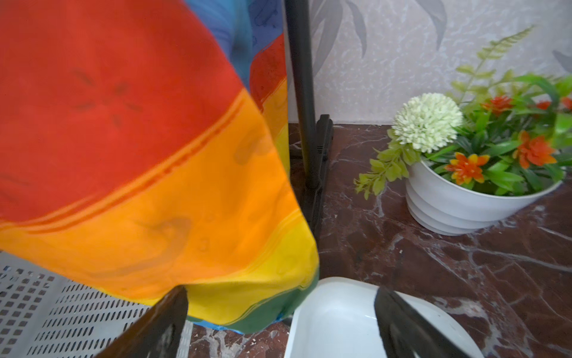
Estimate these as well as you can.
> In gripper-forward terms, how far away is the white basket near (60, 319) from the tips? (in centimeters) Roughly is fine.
13 centimeters
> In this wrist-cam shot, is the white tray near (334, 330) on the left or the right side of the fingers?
right
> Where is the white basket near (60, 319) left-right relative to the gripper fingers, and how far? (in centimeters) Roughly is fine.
left: 35 centimeters
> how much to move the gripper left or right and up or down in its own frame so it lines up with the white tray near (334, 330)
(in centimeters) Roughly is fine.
right: 7 centimeters, then down: 17 centimeters
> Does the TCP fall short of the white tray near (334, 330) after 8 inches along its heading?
no
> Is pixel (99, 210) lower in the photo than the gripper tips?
no
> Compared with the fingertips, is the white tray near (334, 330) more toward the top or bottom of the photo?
bottom
